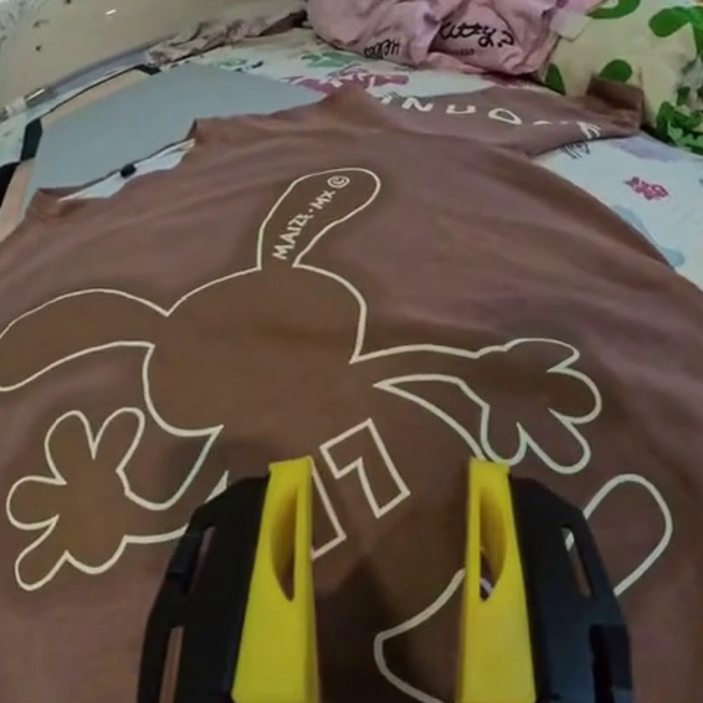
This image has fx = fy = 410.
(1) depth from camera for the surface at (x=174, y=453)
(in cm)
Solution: ~24.3 centimeters.
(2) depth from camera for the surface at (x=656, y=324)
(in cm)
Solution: ~28.4 centimeters.
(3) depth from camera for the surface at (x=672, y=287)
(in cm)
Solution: ~31.1 centimeters.
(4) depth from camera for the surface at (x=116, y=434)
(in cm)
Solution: ~25.7 centimeters.
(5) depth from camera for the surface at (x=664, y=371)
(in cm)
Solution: ~25.3 centimeters.
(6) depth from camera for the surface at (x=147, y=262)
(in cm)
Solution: ~38.5 centimeters.
